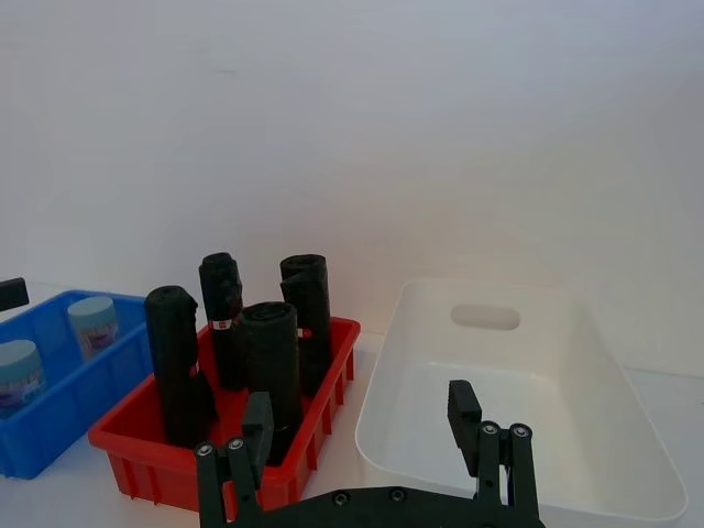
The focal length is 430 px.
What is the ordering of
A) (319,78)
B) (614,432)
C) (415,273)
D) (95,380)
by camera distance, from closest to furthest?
(614,432) → (95,380) → (319,78) → (415,273)

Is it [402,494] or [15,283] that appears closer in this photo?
[402,494]

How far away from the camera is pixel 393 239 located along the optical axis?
22.39 inches

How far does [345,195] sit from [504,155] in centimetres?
19.8

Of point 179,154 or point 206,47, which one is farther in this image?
point 179,154

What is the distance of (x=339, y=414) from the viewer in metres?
0.471

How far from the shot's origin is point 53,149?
66.3 cm

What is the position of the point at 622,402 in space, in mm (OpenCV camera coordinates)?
(212, 107, 334)

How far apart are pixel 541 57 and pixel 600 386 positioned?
332mm

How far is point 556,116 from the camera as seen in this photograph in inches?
18.27

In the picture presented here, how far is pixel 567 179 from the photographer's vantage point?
484mm

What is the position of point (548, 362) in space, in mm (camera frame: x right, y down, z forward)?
(230, 114, 501)

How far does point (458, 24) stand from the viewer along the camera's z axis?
0.459 meters

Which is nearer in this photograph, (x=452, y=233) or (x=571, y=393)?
(x=571, y=393)

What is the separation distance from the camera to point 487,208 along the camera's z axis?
0.520 metres

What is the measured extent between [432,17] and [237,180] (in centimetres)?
31.9

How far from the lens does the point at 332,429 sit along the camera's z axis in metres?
0.450

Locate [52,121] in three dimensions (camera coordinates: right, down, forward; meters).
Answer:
(-0.448, -0.215, 0.644)

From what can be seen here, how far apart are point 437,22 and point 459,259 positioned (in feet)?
0.896

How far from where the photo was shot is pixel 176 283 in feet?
2.288

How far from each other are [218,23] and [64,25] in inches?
9.23

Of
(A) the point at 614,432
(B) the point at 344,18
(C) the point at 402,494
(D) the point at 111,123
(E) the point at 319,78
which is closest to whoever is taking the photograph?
(C) the point at 402,494

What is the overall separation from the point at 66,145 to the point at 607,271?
77.4 centimetres
